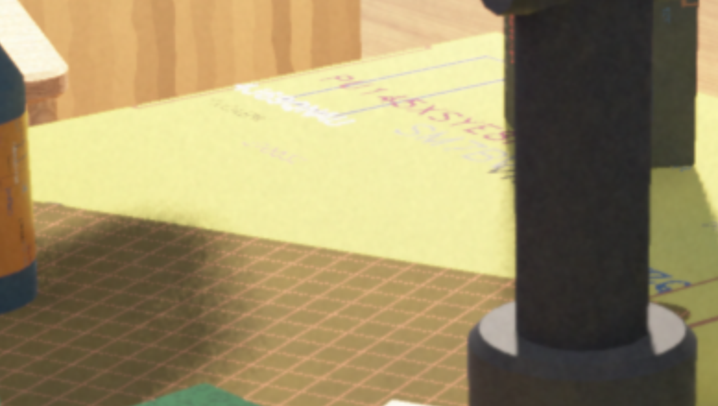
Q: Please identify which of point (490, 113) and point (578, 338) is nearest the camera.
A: Point (578, 338) is closer to the camera.
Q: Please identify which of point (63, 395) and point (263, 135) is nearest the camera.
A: Point (63, 395) is closer to the camera.
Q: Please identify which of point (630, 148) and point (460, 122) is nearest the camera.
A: Point (630, 148) is closer to the camera.
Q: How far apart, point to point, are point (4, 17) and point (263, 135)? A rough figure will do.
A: approx 1.5 metres
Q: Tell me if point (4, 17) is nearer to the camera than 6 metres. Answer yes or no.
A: Yes
